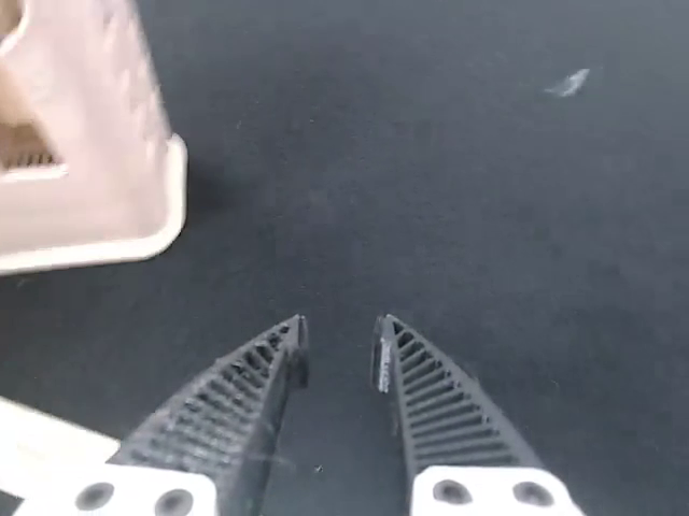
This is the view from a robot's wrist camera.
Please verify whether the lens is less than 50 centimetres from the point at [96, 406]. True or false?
true
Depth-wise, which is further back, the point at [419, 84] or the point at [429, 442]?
the point at [419, 84]
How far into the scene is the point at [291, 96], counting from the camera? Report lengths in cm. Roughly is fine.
25 centimetres
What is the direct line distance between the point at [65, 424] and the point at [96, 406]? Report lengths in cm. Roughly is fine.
1 centimetre
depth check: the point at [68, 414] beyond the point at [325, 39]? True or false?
false
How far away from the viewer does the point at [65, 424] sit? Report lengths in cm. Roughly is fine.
18 centimetres
